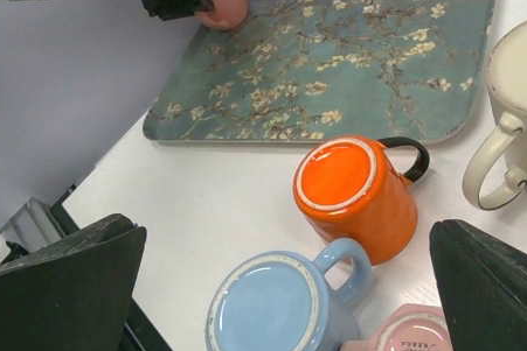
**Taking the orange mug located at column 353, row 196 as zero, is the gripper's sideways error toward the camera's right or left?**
left

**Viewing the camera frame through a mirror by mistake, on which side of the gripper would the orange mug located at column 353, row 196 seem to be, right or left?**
left

